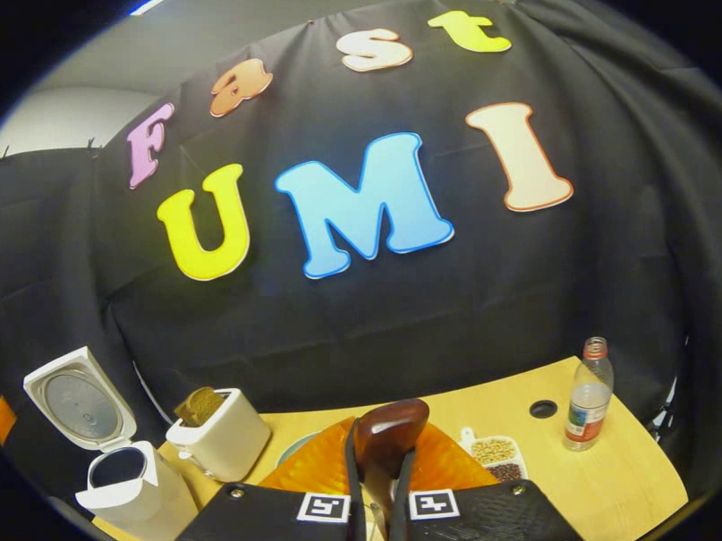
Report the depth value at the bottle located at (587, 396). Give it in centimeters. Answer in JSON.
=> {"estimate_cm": 24.2}
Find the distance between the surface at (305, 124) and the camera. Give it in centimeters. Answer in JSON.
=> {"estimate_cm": 62.9}
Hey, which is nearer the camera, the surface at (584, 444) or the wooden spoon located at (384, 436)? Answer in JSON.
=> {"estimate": "wooden spoon located at (384, 436)"}
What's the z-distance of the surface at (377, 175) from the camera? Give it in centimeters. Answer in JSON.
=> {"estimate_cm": 61.7}
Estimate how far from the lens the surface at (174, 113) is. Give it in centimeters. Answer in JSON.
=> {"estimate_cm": 68.2}
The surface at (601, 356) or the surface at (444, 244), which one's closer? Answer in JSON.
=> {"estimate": "surface at (601, 356)"}
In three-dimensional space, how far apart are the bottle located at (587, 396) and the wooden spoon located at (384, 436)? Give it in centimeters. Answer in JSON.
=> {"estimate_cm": 33.2}
